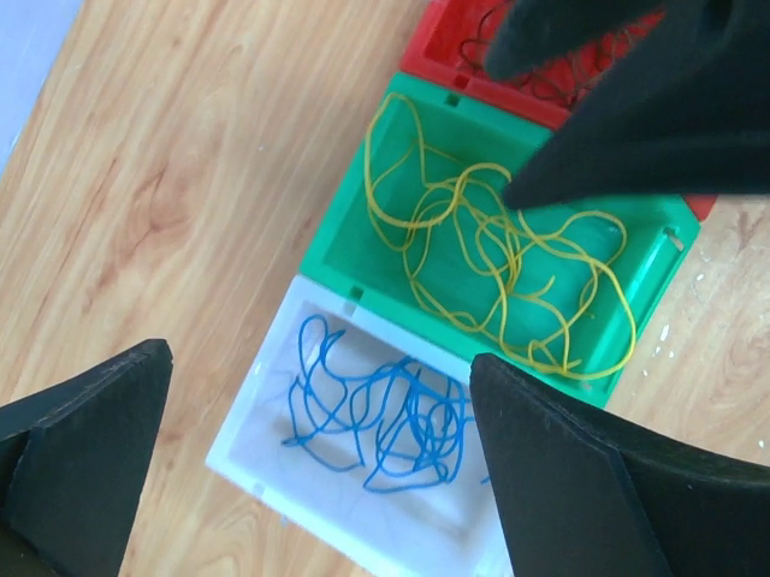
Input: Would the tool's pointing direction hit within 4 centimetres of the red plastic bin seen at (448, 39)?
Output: No
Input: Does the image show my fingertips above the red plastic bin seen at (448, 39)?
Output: No
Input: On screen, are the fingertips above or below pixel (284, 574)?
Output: Above
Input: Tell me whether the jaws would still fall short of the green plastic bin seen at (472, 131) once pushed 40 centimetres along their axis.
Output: No
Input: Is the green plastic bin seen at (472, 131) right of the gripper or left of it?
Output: Right
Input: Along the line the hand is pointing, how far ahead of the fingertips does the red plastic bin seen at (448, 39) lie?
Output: 8.6 inches
